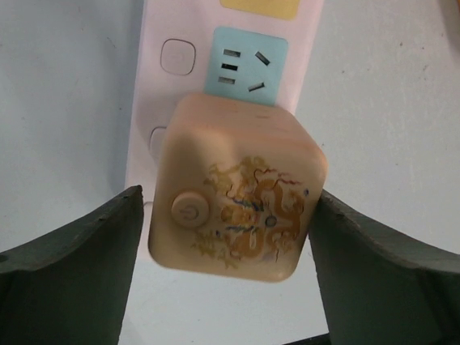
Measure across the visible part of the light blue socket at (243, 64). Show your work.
Actual span ≈ 3.4 cm
Edges: (210, 58), (282, 72)
Span in the image = √((282 - 210)² + (72 - 58)²) = 73 px
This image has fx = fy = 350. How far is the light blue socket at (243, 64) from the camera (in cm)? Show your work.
Distance from the camera = focal length · actual span / span in the image = 350 · 3.4 / 73 = 16.3 cm
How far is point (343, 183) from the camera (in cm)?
21.4
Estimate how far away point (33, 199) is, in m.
0.216
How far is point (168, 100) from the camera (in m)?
0.167
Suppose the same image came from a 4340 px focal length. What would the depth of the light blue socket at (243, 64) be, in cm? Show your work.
Distance from the camera = focal length · actual span / span in the image = 4340 · 3.4 / 73 = 202.1 cm
